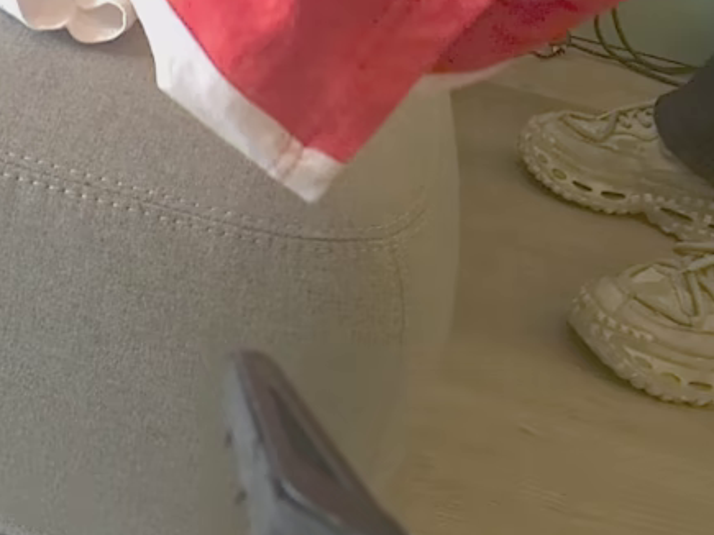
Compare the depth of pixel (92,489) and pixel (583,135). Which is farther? pixel (583,135)
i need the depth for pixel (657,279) approximately 92.2 centimeters
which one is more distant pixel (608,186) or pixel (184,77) pixel (608,186)
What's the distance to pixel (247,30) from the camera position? approximately 21.2 centimeters
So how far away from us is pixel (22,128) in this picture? approximately 31.2 centimeters
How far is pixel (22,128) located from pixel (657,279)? approximately 74.2 centimeters
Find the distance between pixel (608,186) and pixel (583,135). approximately 7.4 centimeters
